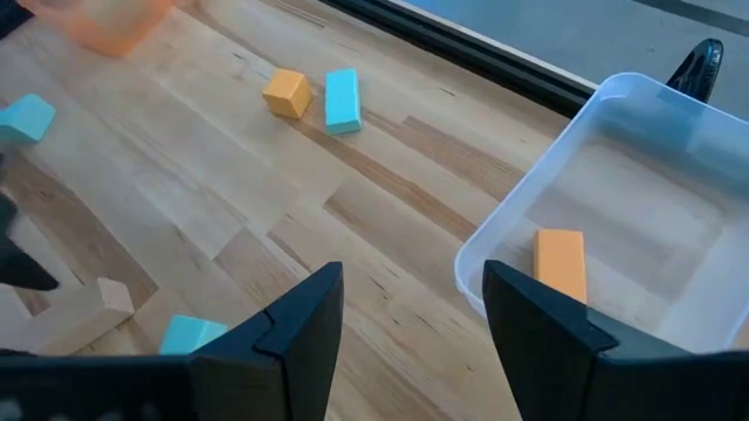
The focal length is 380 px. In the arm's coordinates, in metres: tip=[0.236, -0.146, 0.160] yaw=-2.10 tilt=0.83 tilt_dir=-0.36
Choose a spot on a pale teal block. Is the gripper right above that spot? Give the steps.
Pale teal block: at (342, 80)
Going straight down, the gripper lands at: (441, 346)
Error right in the image ≈ -0.075 m
Error up in the image ≈ 0.234 m
Image right, in the arm's axes = (cos(yaw), sin(yaw)) = (cos(-2.10), sin(-2.10)) = (-0.505, -0.863)
Image up, in the arm's axes = (-sin(yaw), cos(yaw)) = (0.863, -0.505)
Move = error right × image right + error up × image up = -0.075 × (-0.505, -0.863) + 0.234 × (0.863, -0.505) = (0.240, -0.053) m
Goal = tip + move = (0.236, -0.146) + (0.240, -0.053) = (0.476, -0.199) m
Distance to move = √(0.240² + (-0.053)²) = 0.246 m
Lined up (within 0.02 m)? 0.246 ≥ 0.02, so no
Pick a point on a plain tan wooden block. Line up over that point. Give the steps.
Plain tan wooden block: at (95, 309)
Going straight down, the gripper lands at: (441, 346)
Error right in the image ≈ -0.256 m
Error up in the image ≈ 0.025 m
Image right, in the arm's axes = (cos(yaw), sin(yaw)) = (cos(-2.10), sin(-2.10)) = (-0.505, -0.863)
Image up, in the arm's axes = (-sin(yaw), cos(yaw)) = (0.863, -0.505)
Move = error right × image right + error up × image up = -0.256 × (-0.505, -0.863) + 0.025 × (0.863, -0.505) = (0.151, 0.208) m
Goal = tip + move = (0.236, -0.146) + (0.151, 0.208) = (0.387, 0.062) m
Distance to move = √(0.151² + 0.208²) = 0.257 m
Lined up before moving (within 0.02 m)? 0.257 ≥ 0.02, so no
